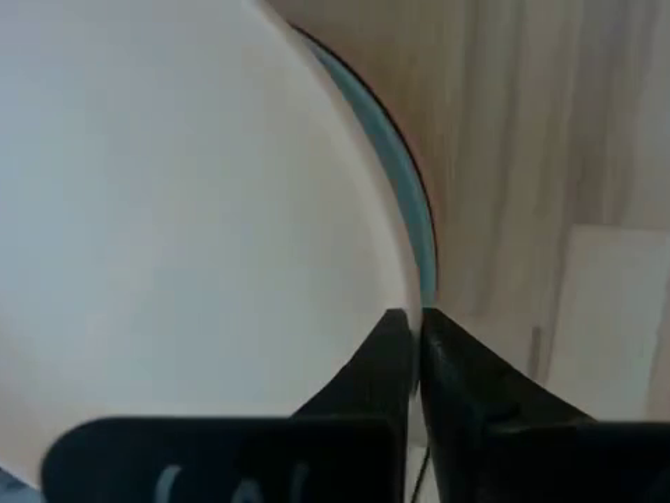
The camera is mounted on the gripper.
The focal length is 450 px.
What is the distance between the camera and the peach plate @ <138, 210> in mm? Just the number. 160
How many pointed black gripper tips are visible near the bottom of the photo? Two.
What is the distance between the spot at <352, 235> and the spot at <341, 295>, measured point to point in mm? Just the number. 19
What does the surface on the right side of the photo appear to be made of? Wood or a wood-look material.
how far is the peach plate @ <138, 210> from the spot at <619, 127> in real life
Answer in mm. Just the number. 180
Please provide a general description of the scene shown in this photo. A large, pale round object resembling a plate or shallow bowl fills the left side of the view, with a teal curved edge visible beside it. A black gripper at the bottom of the view is positioned at the pale object's rim, above a light brown surface.
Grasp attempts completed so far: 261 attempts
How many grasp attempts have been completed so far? A total of 261 grasp attempts have been completed so far.
